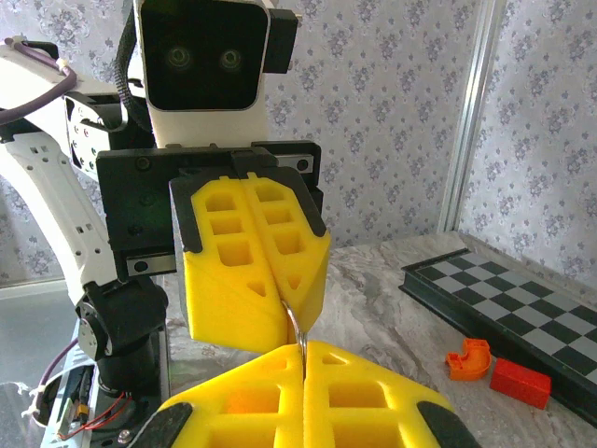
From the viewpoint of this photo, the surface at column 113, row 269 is 0.399 meters away.
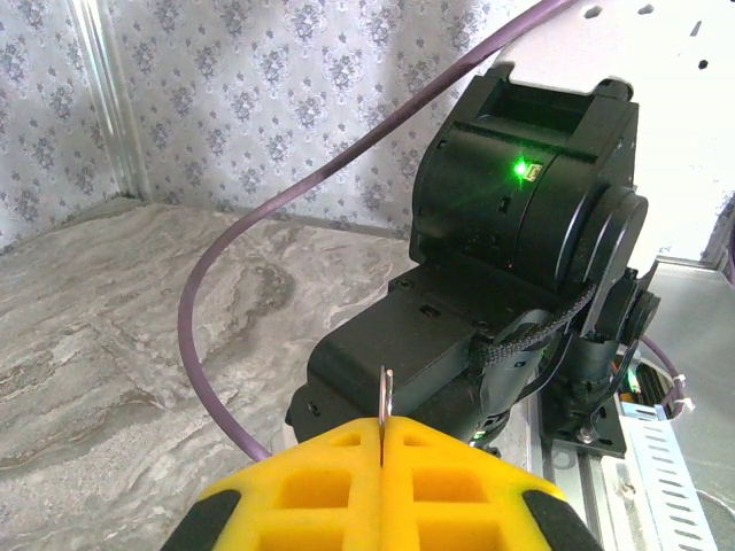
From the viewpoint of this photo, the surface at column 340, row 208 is 0.802 meters away.
